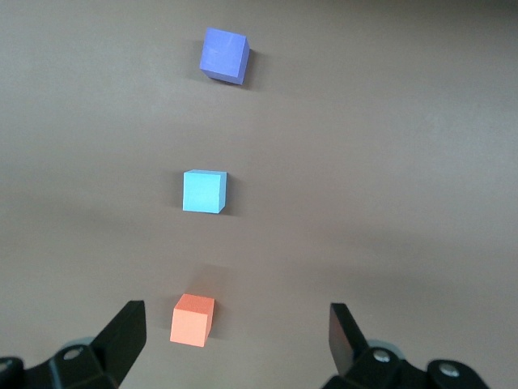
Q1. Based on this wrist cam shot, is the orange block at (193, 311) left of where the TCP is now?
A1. Yes

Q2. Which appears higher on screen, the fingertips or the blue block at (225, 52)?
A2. The blue block at (225, 52)

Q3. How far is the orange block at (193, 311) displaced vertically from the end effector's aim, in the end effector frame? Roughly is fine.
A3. Down 0.18 meters

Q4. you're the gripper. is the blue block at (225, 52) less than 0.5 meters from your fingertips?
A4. Yes

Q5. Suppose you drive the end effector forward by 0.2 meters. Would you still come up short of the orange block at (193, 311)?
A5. Yes

